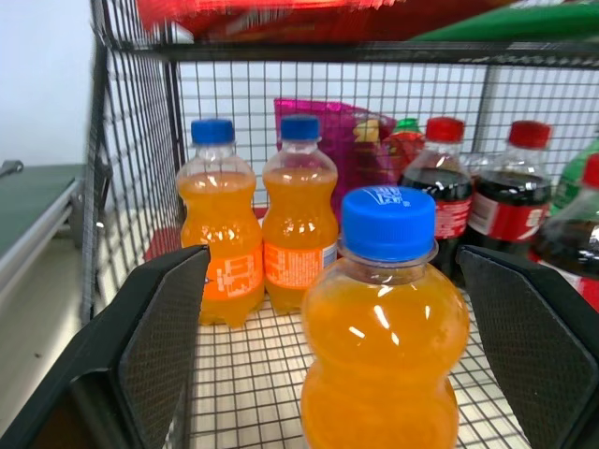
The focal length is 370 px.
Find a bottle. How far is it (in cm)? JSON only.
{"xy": [383, 318], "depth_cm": 11.3}
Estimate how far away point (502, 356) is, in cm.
8.1
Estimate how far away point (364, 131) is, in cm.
39.6
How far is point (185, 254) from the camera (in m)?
0.090
